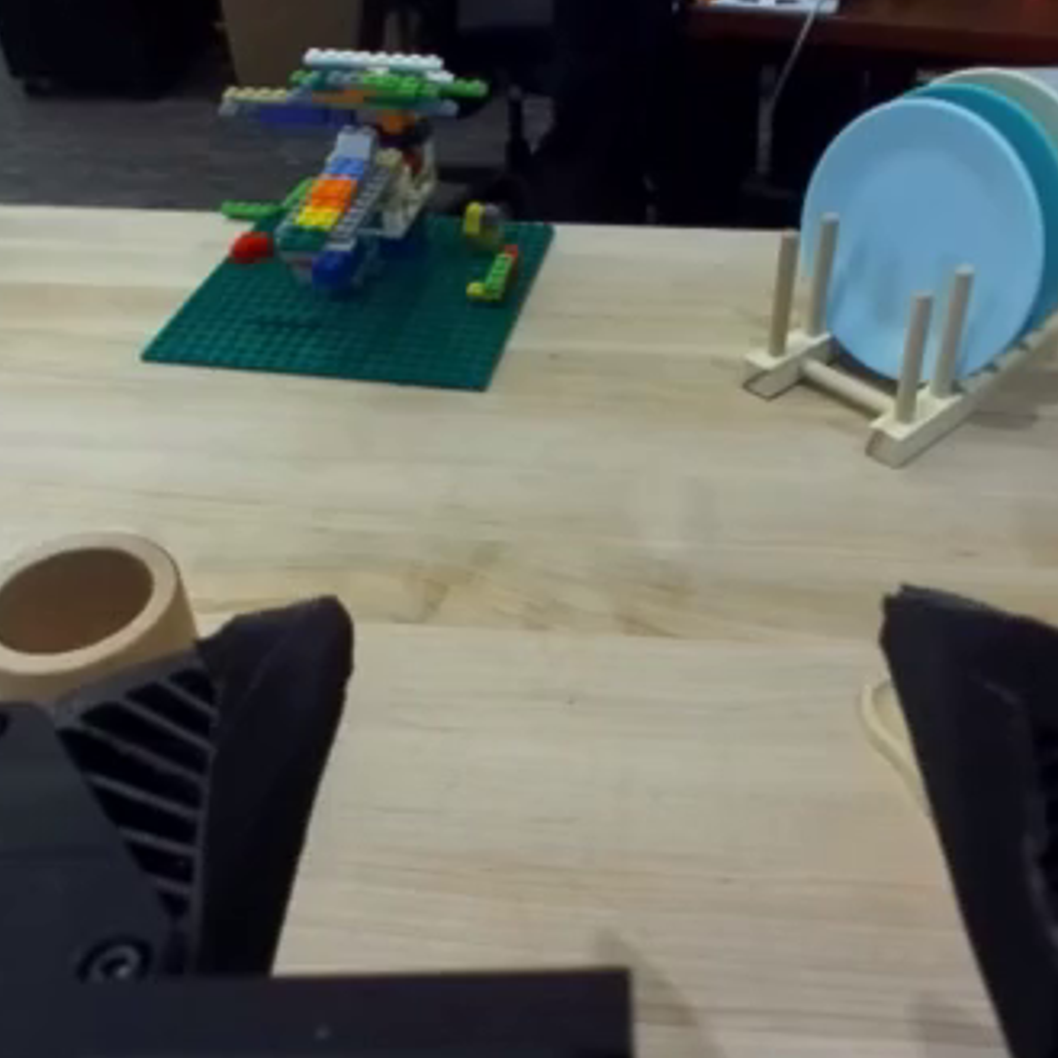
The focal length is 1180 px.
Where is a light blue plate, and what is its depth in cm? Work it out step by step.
Position in the image: (921, 178)
Endpoints: (917, 100), (929, 370)
Apparent size = sqrt((929 - 917)^2 + (370 - 100)^2) = 270 px
Actual size: about 10.7 cm
Distance from the camera = focal length * actual size / apparent size = 1180 * 10.7 / 270 = 46.8 cm
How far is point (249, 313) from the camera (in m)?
0.563
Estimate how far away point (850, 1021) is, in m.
0.299
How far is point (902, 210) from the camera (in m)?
0.488
